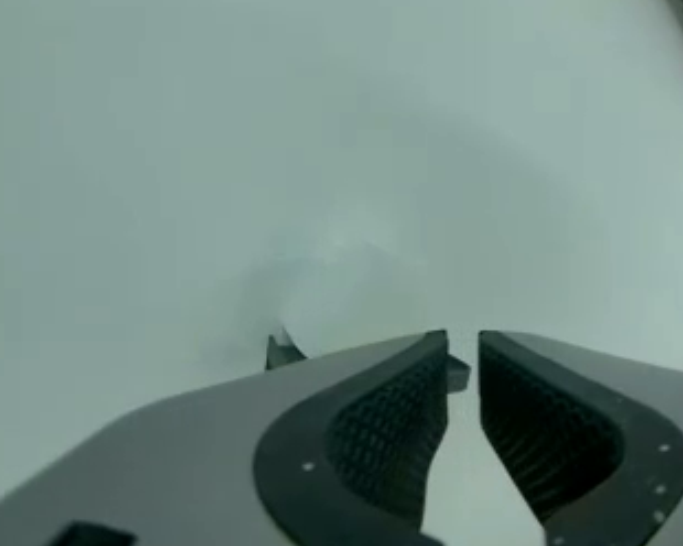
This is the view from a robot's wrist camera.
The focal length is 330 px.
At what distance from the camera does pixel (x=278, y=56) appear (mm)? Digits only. 277
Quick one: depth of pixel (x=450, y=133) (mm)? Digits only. 358
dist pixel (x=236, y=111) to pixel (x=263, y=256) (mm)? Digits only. 127
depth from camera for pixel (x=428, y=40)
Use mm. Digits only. 325
